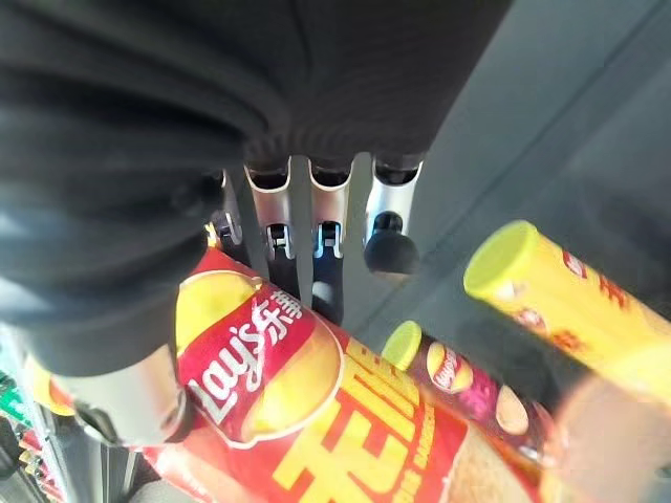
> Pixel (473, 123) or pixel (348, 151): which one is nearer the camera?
Pixel (348, 151)
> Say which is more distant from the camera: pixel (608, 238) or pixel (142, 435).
Pixel (608, 238)
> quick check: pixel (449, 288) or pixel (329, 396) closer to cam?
Pixel (329, 396)
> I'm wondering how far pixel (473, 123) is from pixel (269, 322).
Approximately 31.7 cm
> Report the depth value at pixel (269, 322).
Approximately 10.5 cm
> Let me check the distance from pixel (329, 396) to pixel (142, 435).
Approximately 4.7 cm
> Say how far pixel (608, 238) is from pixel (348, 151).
Approximately 36.8 cm
